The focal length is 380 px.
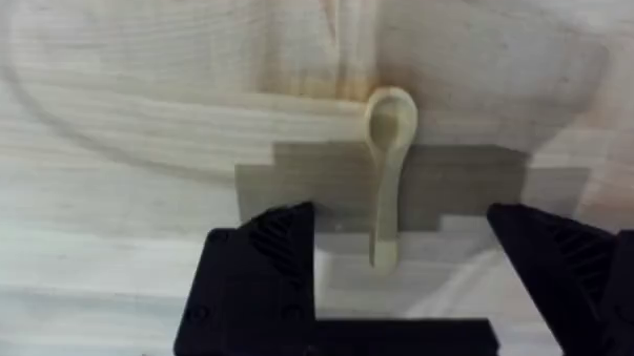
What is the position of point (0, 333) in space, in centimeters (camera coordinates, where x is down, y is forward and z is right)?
(10.5, 25.5, -21.3)

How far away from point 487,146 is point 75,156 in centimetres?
20.6

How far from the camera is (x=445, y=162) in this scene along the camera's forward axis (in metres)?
0.194

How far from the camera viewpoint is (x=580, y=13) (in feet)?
0.529

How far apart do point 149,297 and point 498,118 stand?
226 millimetres

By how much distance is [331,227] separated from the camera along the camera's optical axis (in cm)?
21.4

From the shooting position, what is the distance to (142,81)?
174mm

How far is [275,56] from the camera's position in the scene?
0.169 metres

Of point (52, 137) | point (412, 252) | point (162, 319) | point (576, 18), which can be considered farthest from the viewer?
point (162, 319)

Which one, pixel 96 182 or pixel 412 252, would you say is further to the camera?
pixel 412 252

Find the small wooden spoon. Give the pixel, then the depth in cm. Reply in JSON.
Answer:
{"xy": [387, 165], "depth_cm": 19.4}

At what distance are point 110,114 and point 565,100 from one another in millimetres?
213

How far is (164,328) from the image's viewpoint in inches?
9.98

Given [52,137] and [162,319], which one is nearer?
[52,137]

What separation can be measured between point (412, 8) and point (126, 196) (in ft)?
0.550

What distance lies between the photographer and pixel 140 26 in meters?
0.163

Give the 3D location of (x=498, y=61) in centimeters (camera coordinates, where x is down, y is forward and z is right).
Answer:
(-5.2, 17.1, 8.0)

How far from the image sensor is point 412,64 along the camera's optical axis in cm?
17.1
